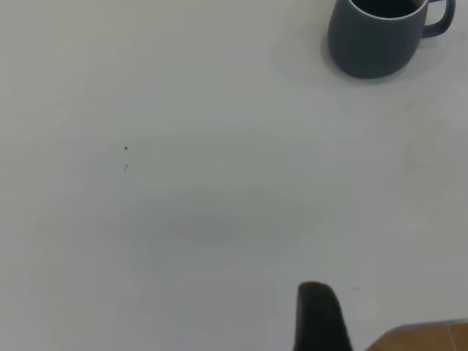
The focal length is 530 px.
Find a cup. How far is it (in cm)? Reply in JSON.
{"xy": [379, 40], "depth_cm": 52.1}
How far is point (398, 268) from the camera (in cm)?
49.2
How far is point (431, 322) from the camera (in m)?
0.469
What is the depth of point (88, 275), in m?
0.510
